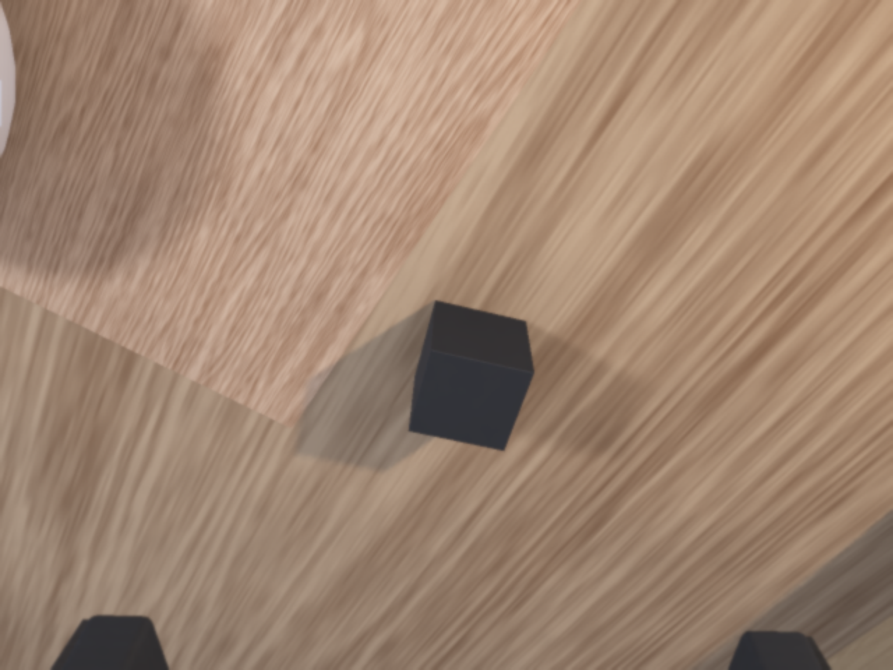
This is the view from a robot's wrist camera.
the point at x=684, y=402 left or right of hand ... right
the cube sideways correction (centimetres; use signs: + is right) ... 0.8
the cube offset from fingertips along pointing direction (centimetres) ... 17.0
the point at x=681, y=595 depth (centimetres) ... 41.9
